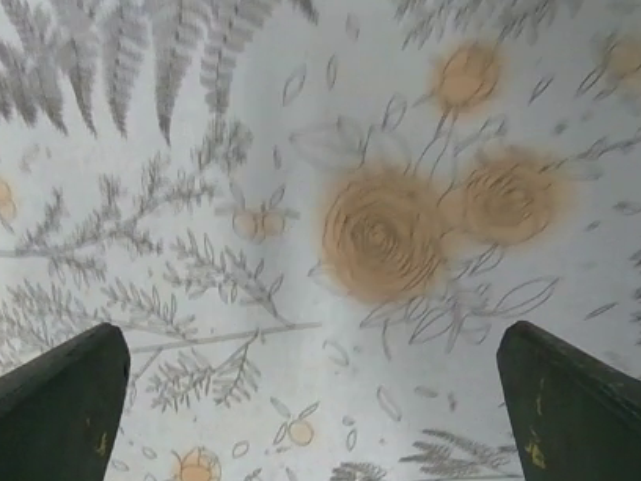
measured depth of point x=288, y=444 - 24.5 cm.
point x=401, y=208 range from camera - 22.0 cm.
distance between point x=498, y=423 and point x=640, y=148 - 9.6 cm.
point x=498, y=423 camera range - 22.1 cm.
estimated depth of point x=3, y=335 - 27.7 cm.
depth to point x=640, y=148 - 19.7 cm.
